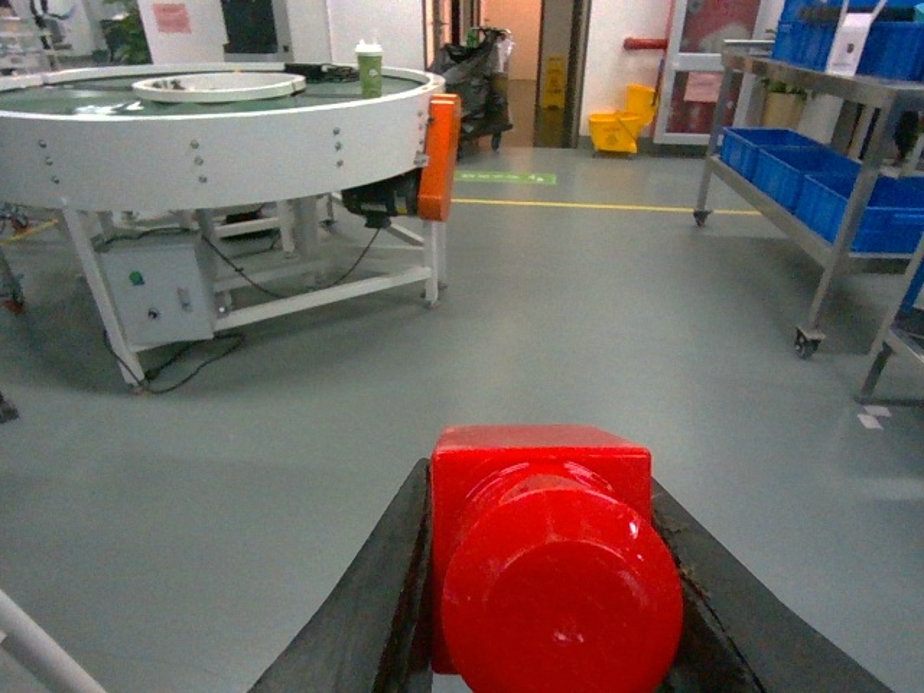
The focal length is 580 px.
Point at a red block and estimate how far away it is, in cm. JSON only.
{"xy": [556, 585], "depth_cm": 6.3}
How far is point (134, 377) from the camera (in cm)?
186.2
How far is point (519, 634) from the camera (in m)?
0.063
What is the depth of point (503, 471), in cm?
8.0
